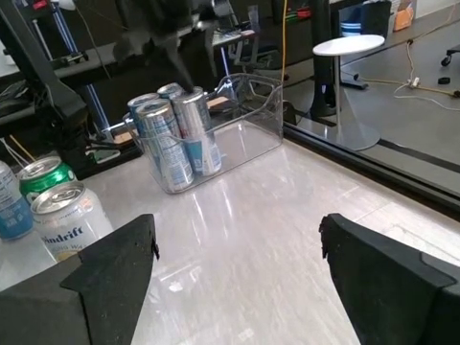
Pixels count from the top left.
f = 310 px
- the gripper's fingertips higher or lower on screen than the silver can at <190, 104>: Lower.
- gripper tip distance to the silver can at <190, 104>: 365 millimeters.
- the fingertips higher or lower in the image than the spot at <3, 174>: Lower.
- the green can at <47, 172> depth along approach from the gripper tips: 253 millimeters.
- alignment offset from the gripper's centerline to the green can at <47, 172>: Left: 210 millimeters / down: 74 millimeters.
